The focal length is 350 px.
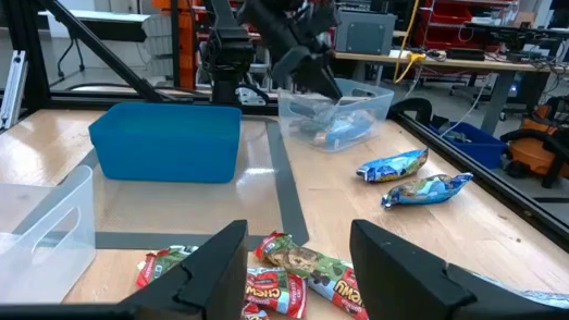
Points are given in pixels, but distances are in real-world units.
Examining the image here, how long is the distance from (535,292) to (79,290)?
39.8cm

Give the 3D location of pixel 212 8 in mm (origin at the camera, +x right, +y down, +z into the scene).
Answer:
(-134, -283, 661)

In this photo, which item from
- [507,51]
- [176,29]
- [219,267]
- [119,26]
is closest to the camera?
[219,267]

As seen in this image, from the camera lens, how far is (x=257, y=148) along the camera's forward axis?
577mm

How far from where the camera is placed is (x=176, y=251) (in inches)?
11.69

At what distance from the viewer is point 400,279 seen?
76 mm

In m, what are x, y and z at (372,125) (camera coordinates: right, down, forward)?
(0.161, -0.062, 0.660)

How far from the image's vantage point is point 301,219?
15.78 inches

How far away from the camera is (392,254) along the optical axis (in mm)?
81

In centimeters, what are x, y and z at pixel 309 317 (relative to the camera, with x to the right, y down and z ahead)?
(2.0, 12.4, 27.5)

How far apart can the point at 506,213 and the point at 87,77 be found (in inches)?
153.11

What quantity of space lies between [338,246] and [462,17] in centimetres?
447.4

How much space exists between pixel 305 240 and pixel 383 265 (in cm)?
28.7

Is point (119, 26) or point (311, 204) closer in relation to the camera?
point (311, 204)

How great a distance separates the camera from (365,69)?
2568 millimetres

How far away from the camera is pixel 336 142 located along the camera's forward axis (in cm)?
59.0

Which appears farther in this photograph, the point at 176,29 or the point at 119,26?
the point at 119,26

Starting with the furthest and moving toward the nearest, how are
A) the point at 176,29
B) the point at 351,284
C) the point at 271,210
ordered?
the point at 176,29
the point at 271,210
the point at 351,284

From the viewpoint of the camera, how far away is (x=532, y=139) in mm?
2508

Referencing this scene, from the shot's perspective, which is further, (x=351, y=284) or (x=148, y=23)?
(x=148, y=23)

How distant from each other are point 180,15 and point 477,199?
2.44 metres

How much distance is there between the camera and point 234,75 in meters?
0.71

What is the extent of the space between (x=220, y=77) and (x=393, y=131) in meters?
0.36
